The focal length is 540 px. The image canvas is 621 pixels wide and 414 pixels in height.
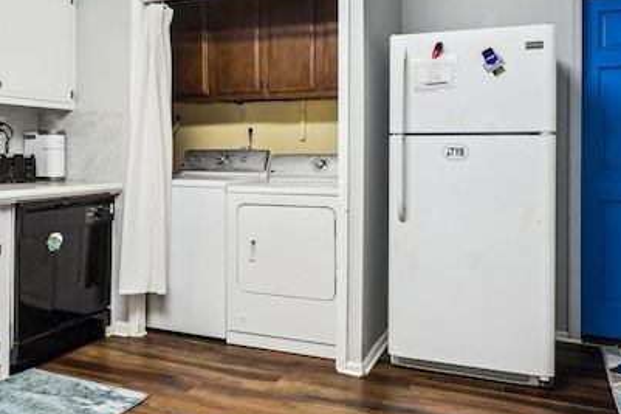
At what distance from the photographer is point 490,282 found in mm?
2618

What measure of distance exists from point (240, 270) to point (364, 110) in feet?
3.85

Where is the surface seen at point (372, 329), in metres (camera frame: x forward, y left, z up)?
(2.98, -0.34, -0.66)

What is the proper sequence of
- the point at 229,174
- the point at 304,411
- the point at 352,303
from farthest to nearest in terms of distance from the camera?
the point at 229,174, the point at 352,303, the point at 304,411

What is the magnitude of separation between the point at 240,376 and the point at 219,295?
0.59m

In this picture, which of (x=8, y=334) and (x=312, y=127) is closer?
(x=8, y=334)

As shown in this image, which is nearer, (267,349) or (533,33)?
(533,33)

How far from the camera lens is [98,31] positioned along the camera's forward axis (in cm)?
333

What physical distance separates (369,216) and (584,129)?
146cm

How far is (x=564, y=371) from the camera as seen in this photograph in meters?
2.80

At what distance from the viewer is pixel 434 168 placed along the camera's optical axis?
267cm

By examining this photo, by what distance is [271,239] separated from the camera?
305 cm

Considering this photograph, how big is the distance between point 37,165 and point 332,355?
214cm

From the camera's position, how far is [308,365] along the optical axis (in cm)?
291

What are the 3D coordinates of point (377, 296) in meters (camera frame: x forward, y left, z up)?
(3.08, -0.38, -0.50)

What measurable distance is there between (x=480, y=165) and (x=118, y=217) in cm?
216

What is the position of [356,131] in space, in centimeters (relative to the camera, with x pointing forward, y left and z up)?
(274, -24, 39)

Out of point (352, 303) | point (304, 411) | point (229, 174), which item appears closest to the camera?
point (304, 411)

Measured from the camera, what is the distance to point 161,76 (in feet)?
10.5

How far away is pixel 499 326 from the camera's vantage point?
2619mm

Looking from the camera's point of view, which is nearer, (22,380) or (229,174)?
(22,380)

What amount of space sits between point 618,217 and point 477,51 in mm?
1462

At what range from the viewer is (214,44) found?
12.1 ft
